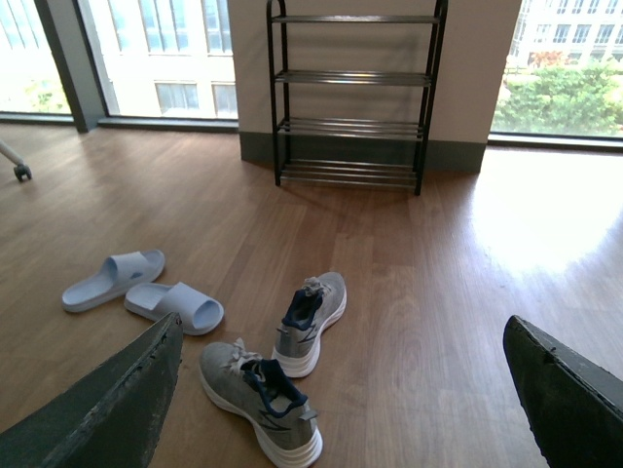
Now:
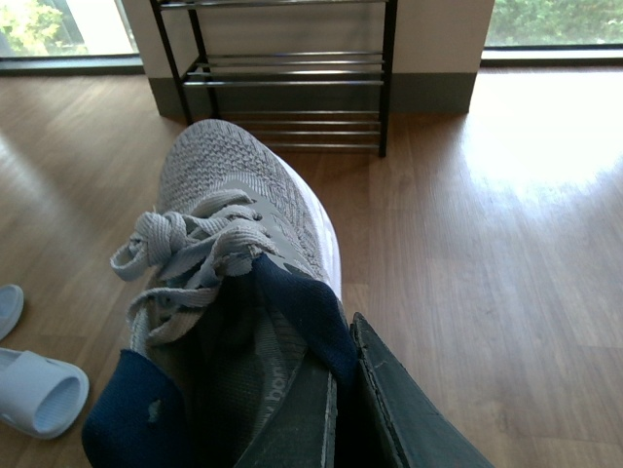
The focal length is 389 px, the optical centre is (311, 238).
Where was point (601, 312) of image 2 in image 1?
out of view
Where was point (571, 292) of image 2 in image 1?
out of view
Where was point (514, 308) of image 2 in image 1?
hidden
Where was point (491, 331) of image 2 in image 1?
hidden
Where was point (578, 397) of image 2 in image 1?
out of view
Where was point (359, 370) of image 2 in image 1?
on the gripper
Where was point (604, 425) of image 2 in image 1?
out of view
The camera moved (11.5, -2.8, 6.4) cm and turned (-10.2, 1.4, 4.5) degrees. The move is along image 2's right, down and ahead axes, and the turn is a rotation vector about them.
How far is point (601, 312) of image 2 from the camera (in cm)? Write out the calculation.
In image 1: out of view, so can't triangulate
Depth by eye ≈ 65.9 cm
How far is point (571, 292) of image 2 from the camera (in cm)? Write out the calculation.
In image 1: out of view, so can't triangulate
Depth by eye ≈ 69.1 cm
